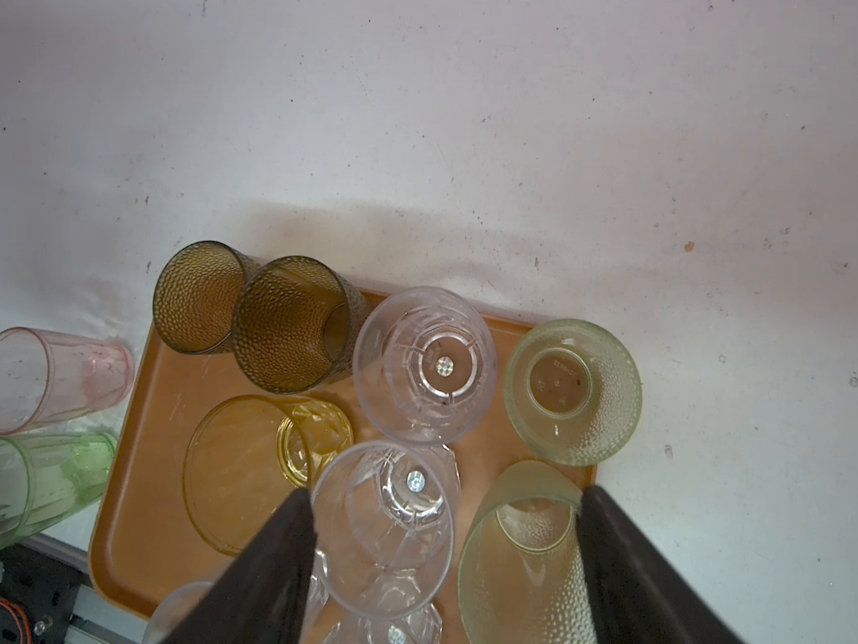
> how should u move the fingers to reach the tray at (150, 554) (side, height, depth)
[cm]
Left: 23.6 centimeters, then down: 25.9 centimeters, then forward: 14.9 centimeters.
